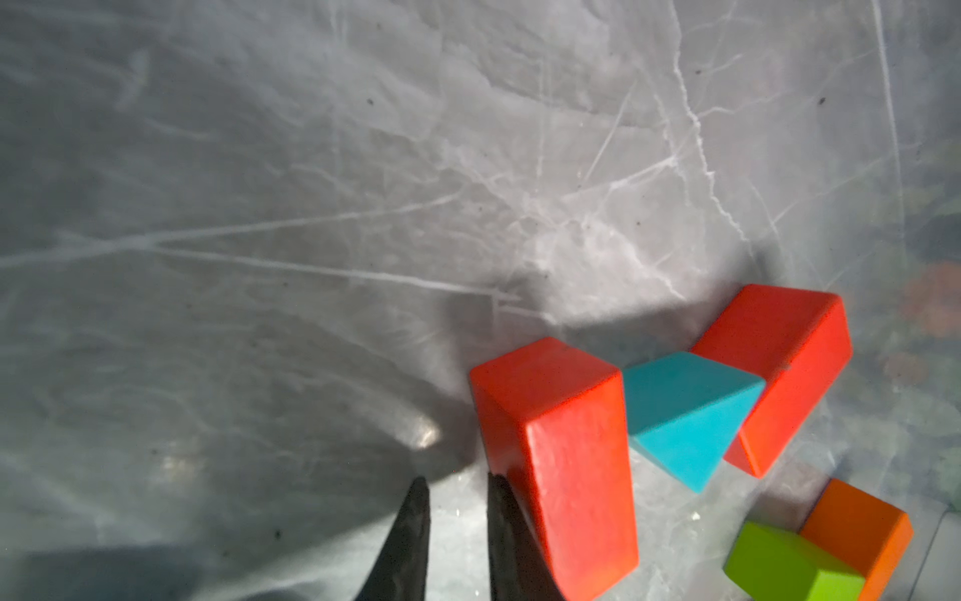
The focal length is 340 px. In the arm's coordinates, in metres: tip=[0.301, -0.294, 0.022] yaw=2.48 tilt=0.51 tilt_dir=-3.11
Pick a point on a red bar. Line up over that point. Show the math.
Red bar: at (562, 469)
Spot straight below the gripper: (458, 473)
Error right in the image ≈ 0.012 m
Error up in the image ≈ 0.018 m
Image right, in the arm's axes = (cos(yaw), sin(yaw)) = (cos(2.48), sin(2.48)) = (-0.789, 0.614)
Image up, in the arm's axes = (-sin(yaw), cos(yaw)) = (-0.614, -0.789)
Move = error right · image right + error up · image up = 0.012 · (-0.789, 0.614) + 0.018 · (-0.614, -0.789) = (-0.021, -0.007) m
Target = tip + move = (0.301, -0.294) + (-0.021, -0.007) = (0.280, -0.301) m
Length of the move = √((-0.021)² + (-0.007)²) = 0.022 m
Lined up to begin with (within 0.02 m)? 0.022 ≥ 0.02, so no
